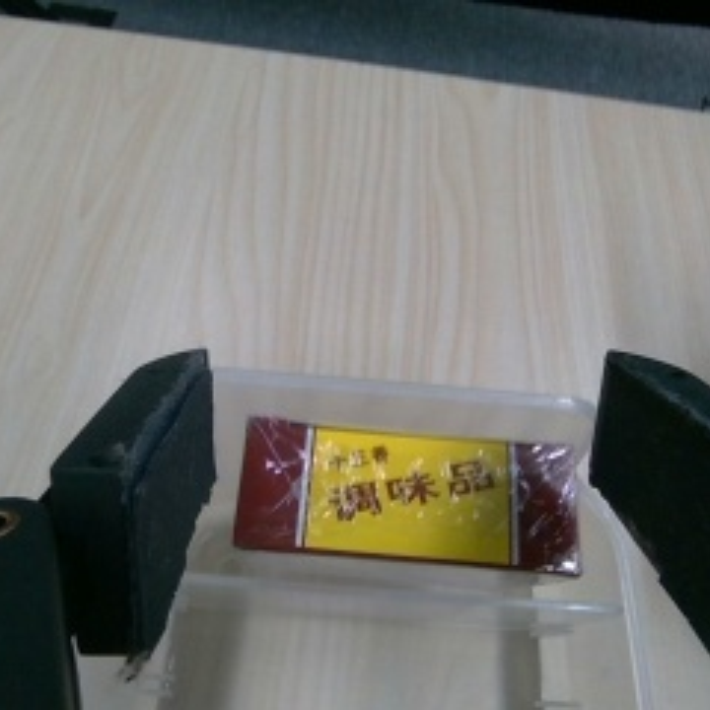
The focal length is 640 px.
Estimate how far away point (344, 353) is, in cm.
26.8
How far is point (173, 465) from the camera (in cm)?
7.8
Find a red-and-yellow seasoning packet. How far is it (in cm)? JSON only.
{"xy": [350, 492], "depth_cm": 9.3}
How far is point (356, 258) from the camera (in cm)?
29.2
